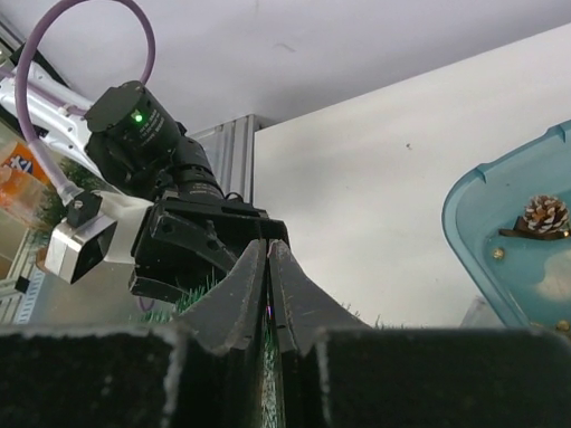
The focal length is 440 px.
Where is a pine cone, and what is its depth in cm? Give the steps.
Position in the image: (545, 214)
Edges: (546, 196), (546, 232)
Span in the image = 232 - 196 = 36 px
Physical span ≈ 4.3 cm
Distance = focal length × physical span / span in the image = 440 × 4.3 / 36 = 52.6 cm
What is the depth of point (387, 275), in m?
0.57
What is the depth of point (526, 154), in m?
0.50
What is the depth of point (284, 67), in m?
0.80
